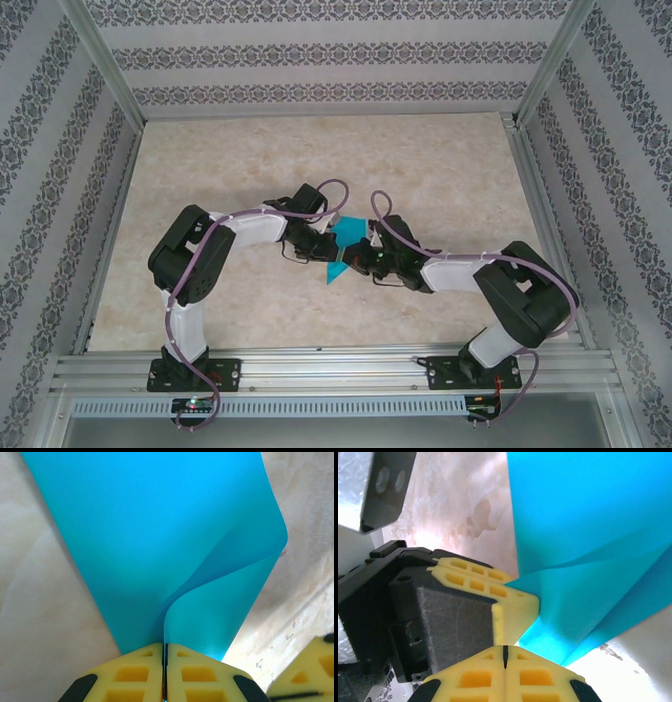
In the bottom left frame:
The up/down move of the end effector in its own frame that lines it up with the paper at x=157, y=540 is 5.1cm up.
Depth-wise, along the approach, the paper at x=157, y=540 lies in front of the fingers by 0.7cm.
